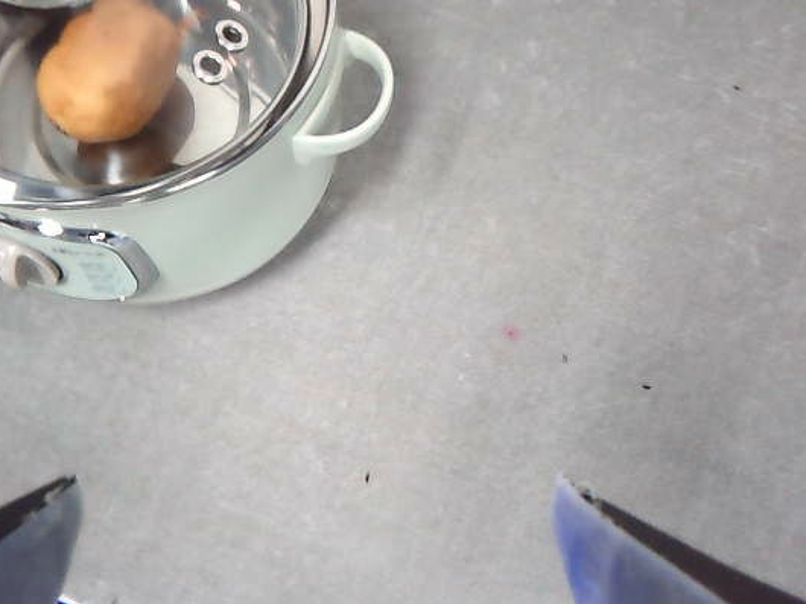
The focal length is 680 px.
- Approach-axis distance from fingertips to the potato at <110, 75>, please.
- Approx. 28.8 cm.
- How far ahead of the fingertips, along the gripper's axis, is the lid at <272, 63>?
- 33.4 cm forward.
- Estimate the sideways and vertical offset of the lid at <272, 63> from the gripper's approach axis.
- The sideways and vertical offset from the gripper's axis to the lid at <272, 63> is 3.4 cm to the left and 9.1 cm up.
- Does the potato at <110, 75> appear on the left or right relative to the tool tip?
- left
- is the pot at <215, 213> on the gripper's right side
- no
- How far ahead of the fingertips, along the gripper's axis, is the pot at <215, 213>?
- 23.8 cm or so.
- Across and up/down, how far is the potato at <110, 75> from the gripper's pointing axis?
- Move the gripper 11.8 cm to the left and 8.3 cm up.
